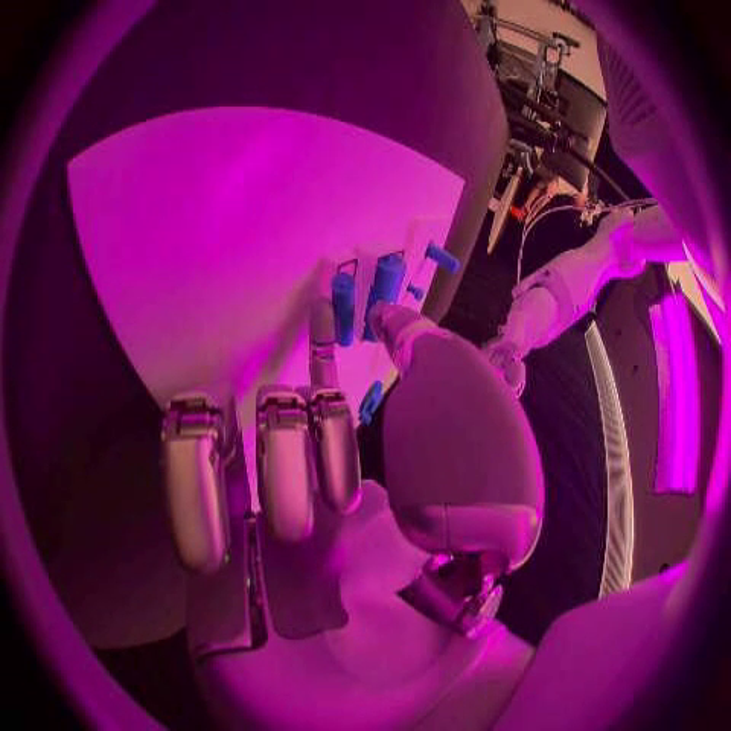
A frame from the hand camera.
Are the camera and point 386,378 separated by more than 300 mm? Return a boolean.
true
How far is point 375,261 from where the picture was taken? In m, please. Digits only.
0.14
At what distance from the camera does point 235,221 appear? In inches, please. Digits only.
3
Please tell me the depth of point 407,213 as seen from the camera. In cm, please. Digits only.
17
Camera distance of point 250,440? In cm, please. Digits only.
15
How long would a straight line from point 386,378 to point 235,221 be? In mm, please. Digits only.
368
